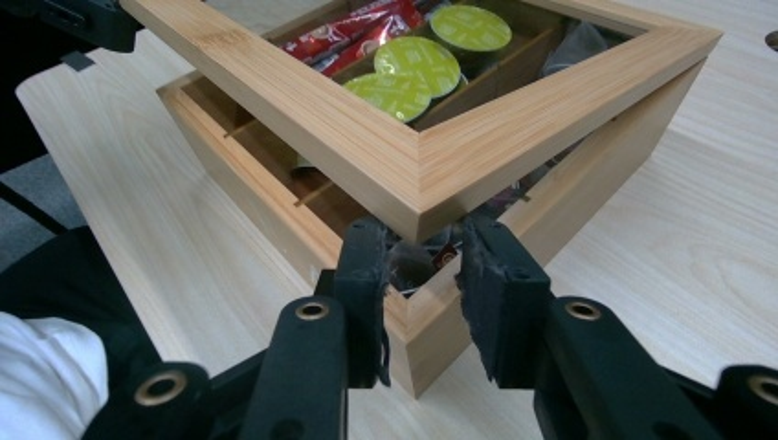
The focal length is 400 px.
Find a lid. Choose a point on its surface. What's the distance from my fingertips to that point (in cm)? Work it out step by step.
Where the fingertips would meet: at (419, 243), depth ~ 11.2 cm
Lid: at (470, 28), depth ~ 25.4 cm
Ahead = object depth - fingertip depth = 25.4 - 11.2 = 14.2 cm
Right of the fingertips ~ 4.4 cm
Down from the fingertips ~ -12.9 cm
Total distance = sqrt(ahead**2 + right**2 + down**2) = sqrt(14.2**2 + 4.4**2 + (-12.9)**2) = 19.7 cm
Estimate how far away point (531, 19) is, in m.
0.265
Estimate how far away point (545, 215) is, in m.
0.167
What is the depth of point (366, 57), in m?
0.244
